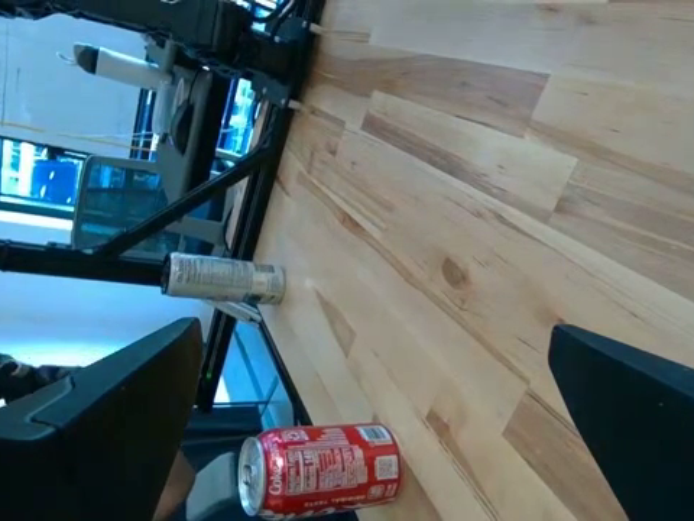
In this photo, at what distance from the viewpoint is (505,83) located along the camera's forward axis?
34.3cm

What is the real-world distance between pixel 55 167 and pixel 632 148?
3.329m

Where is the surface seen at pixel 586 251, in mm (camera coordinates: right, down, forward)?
(139, -5, 272)

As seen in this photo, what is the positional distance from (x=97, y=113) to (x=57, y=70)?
27.8 centimetres

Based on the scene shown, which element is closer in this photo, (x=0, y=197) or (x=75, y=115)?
(x=75, y=115)

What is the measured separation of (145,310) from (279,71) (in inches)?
120.71

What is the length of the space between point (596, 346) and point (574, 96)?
0.249m

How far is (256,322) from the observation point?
0.736 m

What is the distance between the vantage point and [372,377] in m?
0.447

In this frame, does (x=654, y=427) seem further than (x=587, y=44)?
No

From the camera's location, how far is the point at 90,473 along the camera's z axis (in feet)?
0.210

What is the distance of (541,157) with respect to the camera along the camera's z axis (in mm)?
308

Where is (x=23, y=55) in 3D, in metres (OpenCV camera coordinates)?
(-1.675, -1.059, 2.377)

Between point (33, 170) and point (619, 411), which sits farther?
point (33, 170)

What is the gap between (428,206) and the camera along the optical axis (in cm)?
40.4

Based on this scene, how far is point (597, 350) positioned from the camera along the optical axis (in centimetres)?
9.1

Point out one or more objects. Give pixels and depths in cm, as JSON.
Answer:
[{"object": "red can", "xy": [321, 471], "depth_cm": 34.8}]

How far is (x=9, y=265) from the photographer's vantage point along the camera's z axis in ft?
2.255
